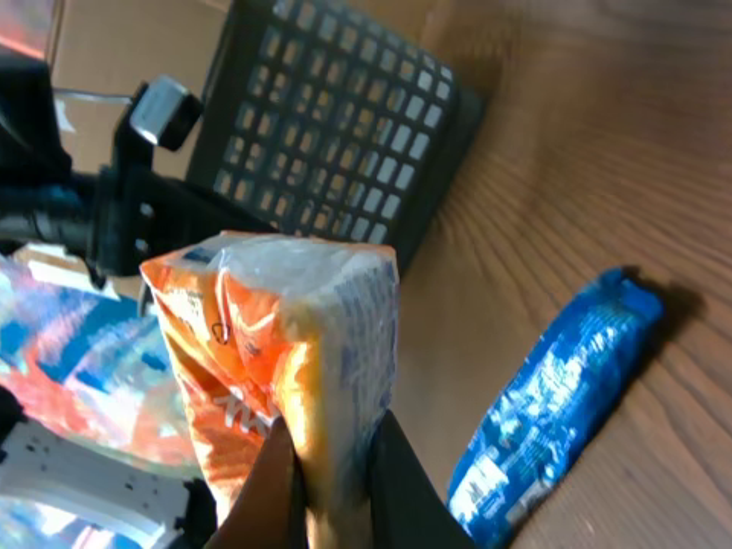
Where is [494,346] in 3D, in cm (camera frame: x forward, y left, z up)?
(38.8, -9.8, -5.5)

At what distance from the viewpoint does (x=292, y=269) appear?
0.085 m

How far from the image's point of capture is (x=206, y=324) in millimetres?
90

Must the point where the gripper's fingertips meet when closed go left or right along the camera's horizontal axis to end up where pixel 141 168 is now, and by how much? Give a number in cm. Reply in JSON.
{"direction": "left", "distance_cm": 12.7}

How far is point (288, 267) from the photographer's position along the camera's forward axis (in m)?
0.085

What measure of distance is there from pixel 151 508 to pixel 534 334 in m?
0.443

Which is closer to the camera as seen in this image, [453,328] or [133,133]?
[133,133]

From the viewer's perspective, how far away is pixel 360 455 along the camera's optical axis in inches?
3.18

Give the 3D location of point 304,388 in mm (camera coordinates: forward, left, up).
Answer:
(73, 9, -17)

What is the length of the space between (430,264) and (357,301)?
0.470 metres

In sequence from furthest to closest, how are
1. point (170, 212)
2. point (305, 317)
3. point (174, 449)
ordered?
point (174, 449)
point (170, 212)
point (305, 317)

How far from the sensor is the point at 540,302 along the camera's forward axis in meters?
0.354

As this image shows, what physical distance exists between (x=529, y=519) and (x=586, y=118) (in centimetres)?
27.7

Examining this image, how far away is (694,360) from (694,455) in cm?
4.2

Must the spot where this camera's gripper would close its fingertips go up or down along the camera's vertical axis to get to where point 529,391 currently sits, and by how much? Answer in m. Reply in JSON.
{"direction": "down", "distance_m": 0.032}

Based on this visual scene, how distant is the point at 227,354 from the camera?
90mm

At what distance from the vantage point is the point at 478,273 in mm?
445

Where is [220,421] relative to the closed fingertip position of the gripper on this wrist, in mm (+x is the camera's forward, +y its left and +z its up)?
(5, 21, 4)

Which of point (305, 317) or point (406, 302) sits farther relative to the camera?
point (406, 302)

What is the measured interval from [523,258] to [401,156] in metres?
0.208

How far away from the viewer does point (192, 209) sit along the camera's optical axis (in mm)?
299

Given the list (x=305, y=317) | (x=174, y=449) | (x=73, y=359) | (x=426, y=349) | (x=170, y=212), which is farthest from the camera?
(x=174, y=449)

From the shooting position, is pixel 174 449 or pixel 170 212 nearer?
pixel 170 212

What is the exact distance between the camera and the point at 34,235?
1.037 ft

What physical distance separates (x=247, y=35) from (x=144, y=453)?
1.014 metres

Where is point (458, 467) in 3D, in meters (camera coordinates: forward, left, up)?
(0.327, -0.059, -0.125)

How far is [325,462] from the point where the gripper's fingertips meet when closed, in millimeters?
20
